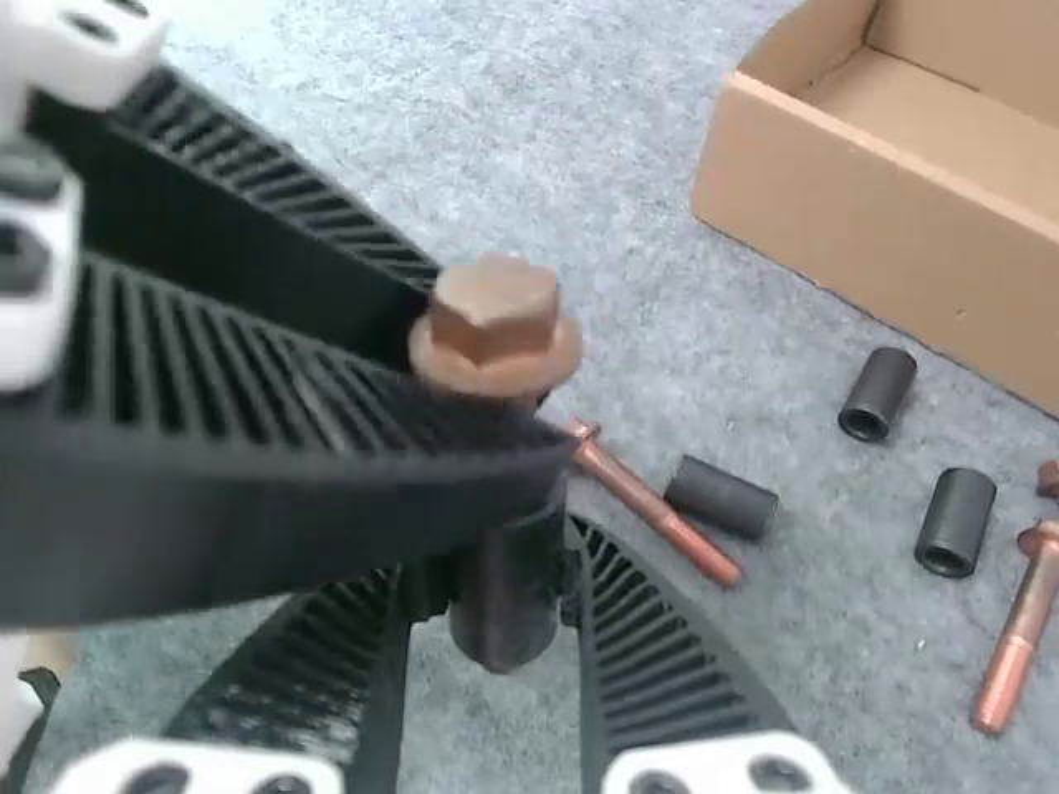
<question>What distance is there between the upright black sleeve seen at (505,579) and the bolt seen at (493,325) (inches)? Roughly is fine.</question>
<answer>around 2 inches</answer>
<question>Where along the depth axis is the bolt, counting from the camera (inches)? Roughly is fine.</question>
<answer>around 3 inches</answer>
